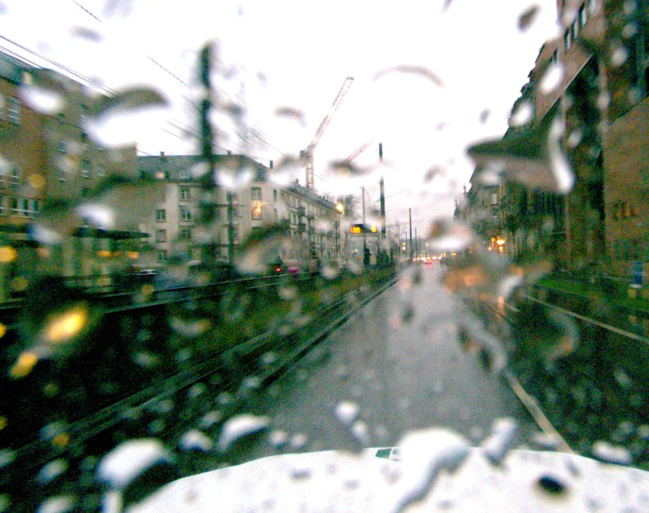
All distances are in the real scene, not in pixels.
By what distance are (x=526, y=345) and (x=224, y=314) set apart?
16.3ft

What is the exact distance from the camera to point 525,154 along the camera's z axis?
46897mm

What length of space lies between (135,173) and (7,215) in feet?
60.5

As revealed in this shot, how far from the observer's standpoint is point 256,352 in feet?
24.8

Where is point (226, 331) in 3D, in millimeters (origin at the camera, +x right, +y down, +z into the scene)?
(-1184, 949, 6877)

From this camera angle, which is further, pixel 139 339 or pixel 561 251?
pixel 561 251

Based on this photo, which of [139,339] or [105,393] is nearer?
[105,393]

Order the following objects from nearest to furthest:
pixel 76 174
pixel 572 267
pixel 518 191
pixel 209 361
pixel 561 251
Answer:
pixel 209 361 → pixel 572 267 → pixel 561 251 → pixel 518 191 → pixel 76 174

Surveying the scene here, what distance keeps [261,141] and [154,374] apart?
600cm

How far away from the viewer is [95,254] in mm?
24963

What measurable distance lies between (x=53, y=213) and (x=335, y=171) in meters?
38.1

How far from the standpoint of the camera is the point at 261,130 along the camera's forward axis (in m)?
10.5

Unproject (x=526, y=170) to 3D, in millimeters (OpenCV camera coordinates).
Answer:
(18935, -7852, 44723)

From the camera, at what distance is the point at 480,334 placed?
388 inches

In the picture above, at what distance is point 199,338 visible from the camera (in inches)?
237

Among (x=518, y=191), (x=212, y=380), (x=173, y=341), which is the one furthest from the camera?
(x=518, y=191)

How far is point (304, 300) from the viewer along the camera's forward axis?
36.5 ft

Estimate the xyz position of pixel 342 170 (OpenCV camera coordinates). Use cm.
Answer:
(92, -359, 2154)

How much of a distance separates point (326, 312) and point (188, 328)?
293 inches

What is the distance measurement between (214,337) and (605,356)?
570cm

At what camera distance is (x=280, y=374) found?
679cm

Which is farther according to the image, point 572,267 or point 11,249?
point 572,267

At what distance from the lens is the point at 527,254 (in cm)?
4840
